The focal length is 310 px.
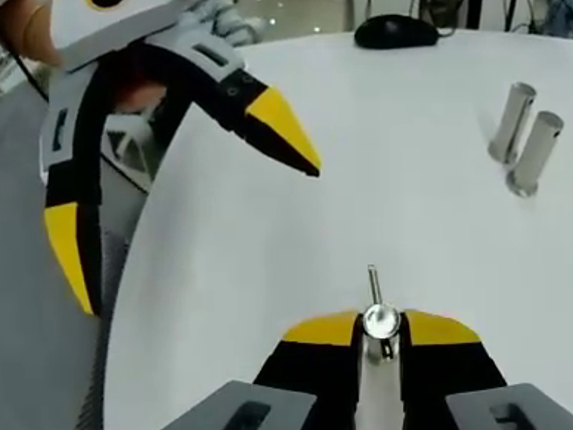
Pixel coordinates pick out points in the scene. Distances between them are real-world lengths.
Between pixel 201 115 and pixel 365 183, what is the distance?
0.201 metres

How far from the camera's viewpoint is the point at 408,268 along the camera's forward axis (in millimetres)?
174

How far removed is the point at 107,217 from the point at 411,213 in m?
0.244

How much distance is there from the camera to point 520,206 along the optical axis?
0.571 feet

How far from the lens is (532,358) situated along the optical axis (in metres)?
0.120

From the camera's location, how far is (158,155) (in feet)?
2.215

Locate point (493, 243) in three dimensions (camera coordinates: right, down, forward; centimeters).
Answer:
(12.8, 2.1, 16.6)

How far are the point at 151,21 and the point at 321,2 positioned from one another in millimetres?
3485

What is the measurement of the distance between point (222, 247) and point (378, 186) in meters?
0.118

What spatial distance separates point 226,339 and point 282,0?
3877 mm

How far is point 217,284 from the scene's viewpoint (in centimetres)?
19.9

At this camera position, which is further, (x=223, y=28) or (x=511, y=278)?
(x=223, y=28)

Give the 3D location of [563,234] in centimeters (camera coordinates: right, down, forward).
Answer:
(18.3, 2.0, 15.1)

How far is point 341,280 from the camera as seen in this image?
18.1 cm

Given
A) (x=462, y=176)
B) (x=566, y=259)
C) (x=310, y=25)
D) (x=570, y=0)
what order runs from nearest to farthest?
(x=566, y=259), (x=462, y=176), (x=570, y=0), (x=310, y=25)

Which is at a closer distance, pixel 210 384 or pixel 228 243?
pixel 210 384

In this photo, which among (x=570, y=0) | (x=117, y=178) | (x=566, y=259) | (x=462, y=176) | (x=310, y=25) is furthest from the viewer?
(x=310, y=25)

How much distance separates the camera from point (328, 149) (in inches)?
9.74

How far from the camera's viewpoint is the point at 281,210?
22.2cm

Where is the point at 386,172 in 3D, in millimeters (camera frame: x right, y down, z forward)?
(73, -31, 220)

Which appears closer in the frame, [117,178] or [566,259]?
[566,259]

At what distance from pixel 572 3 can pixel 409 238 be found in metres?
2.033

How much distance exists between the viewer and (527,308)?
0.136 metres
